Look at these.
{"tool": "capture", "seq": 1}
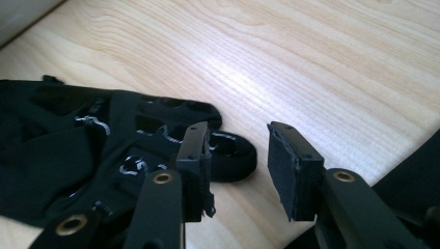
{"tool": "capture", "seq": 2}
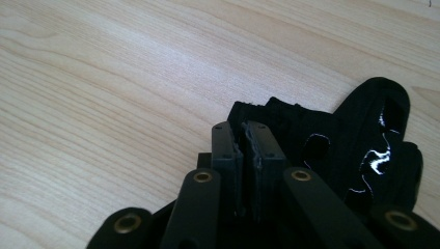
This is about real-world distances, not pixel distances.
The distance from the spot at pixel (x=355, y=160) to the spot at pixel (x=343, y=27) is three inches.
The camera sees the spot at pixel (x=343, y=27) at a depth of five inches.
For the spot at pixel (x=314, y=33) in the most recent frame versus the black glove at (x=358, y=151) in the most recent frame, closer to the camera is the black glove at (x=358, y=151) in the most recent frame.
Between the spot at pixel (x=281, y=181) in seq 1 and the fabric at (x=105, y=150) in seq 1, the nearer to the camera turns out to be the spot at pixel (x=281, y=181) in seq 1.
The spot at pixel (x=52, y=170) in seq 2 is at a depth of five inches.
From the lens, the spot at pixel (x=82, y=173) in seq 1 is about five inches away.
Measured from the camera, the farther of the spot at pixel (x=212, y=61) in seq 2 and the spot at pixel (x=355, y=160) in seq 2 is the spot at pixel (x=212, y=61) in seq 2.
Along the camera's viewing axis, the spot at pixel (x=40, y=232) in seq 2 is five inches out.
